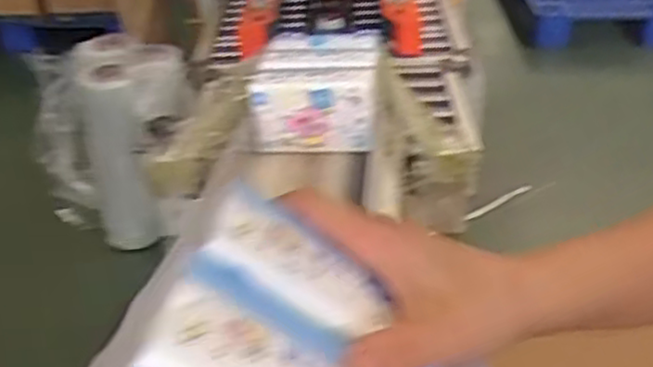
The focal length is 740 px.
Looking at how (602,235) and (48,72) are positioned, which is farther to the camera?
(48,72)

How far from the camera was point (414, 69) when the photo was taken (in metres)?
1.906

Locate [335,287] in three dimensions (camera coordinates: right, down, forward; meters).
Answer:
(0.003, 0.040, 0.286)

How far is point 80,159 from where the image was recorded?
2.171 meters

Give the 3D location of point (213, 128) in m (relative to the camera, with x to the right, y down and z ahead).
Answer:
(-0.129, -0.063, 0.854)

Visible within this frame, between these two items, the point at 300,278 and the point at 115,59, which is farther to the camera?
the point at 115,59

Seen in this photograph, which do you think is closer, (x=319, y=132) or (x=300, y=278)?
(x=300, y=278)

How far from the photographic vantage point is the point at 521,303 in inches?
12.06

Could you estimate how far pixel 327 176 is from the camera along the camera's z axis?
872mm

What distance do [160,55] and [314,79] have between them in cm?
127.0

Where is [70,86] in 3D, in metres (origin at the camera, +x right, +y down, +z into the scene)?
(-0.708, -0.268, 2.071)

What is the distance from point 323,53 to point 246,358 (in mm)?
736

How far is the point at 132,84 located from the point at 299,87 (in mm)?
1206

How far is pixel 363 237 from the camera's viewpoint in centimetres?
30.7

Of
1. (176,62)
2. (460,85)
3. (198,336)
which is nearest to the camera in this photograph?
(198,336)

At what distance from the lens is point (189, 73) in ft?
6.613

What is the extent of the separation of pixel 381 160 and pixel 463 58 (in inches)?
41.73

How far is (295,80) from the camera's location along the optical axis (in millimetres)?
861

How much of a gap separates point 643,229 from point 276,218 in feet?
0.576

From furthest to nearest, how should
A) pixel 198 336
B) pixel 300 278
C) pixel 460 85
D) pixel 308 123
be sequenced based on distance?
pixel 460 85, pixel 308 123, pixel 300 278, pixel 198 336

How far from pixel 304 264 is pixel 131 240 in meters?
1.951

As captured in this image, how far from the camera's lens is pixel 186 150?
0.815 metres

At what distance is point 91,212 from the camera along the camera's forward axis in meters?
2.284
